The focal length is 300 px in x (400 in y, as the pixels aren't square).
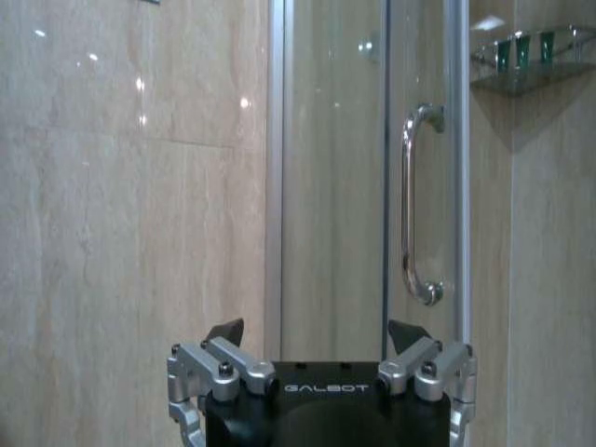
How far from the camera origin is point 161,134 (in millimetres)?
626

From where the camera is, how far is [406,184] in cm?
30.8

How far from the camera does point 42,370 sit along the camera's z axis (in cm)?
56.0

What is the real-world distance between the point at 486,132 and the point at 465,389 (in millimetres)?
1038

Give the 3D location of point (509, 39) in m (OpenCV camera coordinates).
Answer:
(0.639, -0.429, 0.915)

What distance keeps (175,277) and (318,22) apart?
19.09 inches

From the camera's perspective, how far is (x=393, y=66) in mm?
346

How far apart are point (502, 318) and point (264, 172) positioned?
0.922 metres

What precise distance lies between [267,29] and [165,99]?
266 mm

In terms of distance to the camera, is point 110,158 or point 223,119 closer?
point 110,158

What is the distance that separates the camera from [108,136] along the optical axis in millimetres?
591

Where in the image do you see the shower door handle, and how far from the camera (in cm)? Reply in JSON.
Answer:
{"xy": [408, 206], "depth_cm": 30.7}

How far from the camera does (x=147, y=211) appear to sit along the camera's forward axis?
2.027 ft

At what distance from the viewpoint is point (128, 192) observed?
60.4cm

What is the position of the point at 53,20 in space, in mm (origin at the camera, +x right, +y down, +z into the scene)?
(-452, -287, 559)

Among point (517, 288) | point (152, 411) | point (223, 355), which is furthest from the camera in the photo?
point (517, 288)

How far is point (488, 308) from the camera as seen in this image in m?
1.021

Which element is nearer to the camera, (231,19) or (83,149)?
(83,149)
